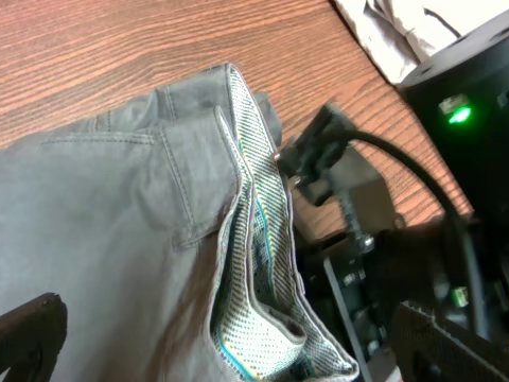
[request] How much more forward travel do the fingers need to be level with the grey cloth at [80, 213]? Use centimetres. Roughly is fine.
[reply] around 14 cm
[request] Camera view: the grey cloth at [80, 213] left or right of the gripper?
[reply] left
